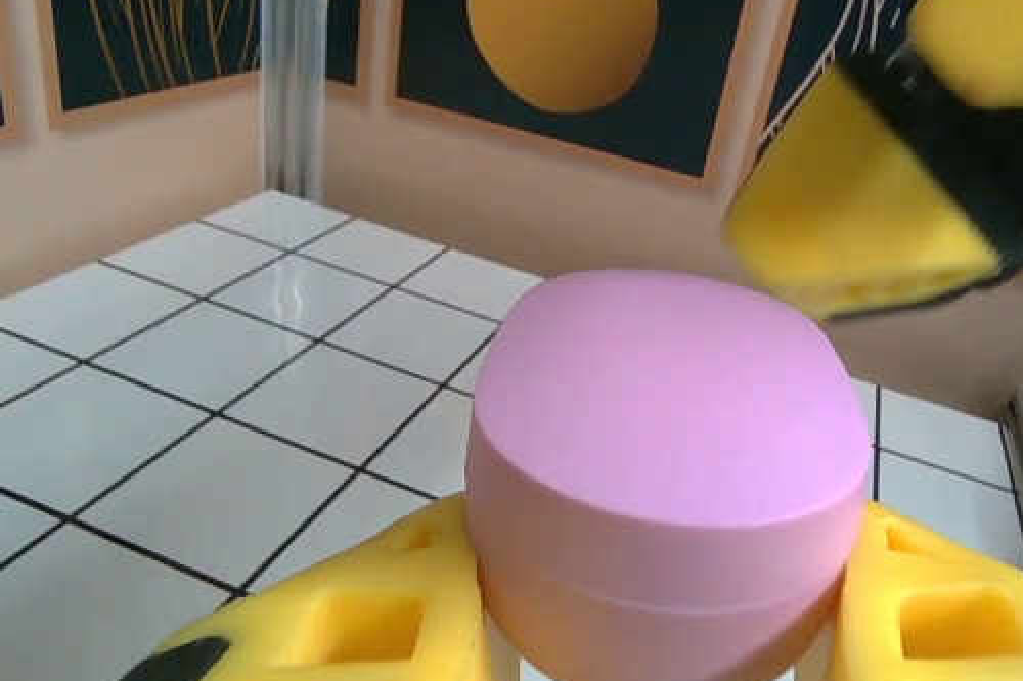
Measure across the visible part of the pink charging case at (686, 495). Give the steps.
Actual size: about 3.5 cm
Endpoints: (467, 464), (860, 520)
Size in pixels = sqrt((860 - 467)^2 + (520 - 464)^2) = 397 px
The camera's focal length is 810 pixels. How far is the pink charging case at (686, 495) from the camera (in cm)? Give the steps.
Depth = focal length * actual size / size in pixels = 810 * 3.5 / 397 = 7.1 cm
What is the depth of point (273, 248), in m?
0.686
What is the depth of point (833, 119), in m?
0.175
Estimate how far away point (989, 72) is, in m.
0.099
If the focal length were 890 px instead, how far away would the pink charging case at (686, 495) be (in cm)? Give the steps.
Depth = focal length * actual size / size in pixels = 890 * 3.5 / 397 = 7.8 cm
